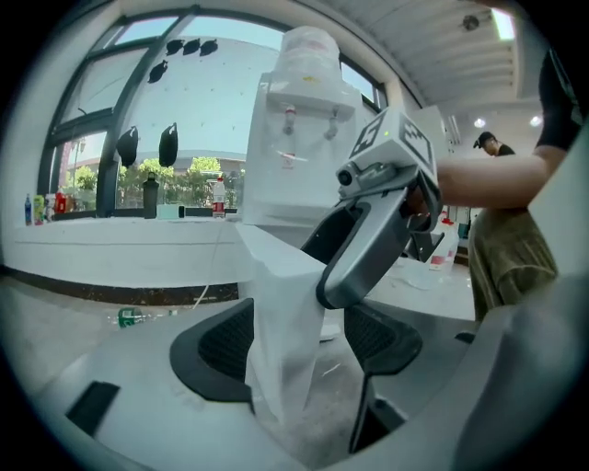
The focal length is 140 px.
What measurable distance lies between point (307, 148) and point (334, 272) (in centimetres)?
34.8

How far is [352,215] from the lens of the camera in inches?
5.60

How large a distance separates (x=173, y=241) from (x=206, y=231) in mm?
144

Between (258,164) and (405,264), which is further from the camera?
(405,264)

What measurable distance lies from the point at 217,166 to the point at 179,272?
657 mm

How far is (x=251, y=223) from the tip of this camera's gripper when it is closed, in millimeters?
245

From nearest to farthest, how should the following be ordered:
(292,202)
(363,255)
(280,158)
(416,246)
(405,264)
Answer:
(363,255) → (416,246) → (292,202) → (280,158) → (405,264)

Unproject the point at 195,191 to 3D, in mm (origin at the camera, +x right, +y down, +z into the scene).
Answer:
(-631, -255, 726)

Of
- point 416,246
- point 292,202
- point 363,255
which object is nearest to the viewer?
point 363,255

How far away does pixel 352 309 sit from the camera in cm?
7.6

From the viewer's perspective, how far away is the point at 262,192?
0.314m

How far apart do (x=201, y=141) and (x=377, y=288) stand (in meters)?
1.448

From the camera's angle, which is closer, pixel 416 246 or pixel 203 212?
pixel 416 246

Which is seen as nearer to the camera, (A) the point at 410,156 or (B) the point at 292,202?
(A) the point at 410,156

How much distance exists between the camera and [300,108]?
11.59 inches

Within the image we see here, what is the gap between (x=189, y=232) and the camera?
0.466 meters

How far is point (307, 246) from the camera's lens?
155 millimetres

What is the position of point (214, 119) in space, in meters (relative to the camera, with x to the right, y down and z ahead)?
(-0.546, -0.750, 0.678)

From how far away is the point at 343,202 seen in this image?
0.158 meters

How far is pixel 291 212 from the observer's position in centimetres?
30.0

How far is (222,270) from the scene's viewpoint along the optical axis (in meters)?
0.547

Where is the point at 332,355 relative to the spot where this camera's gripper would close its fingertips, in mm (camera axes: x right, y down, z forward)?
(100, 332, 236)

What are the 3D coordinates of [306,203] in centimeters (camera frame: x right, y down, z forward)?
(1.7, -6.3, 29.2)

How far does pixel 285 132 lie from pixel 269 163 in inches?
3.93

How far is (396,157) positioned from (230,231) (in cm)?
57.6

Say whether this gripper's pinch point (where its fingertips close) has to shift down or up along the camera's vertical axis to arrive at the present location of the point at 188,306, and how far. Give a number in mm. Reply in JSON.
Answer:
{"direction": "down", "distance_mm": 269}

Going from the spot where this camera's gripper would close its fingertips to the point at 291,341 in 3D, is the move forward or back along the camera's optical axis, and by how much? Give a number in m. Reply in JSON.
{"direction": "back", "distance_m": 0.029}
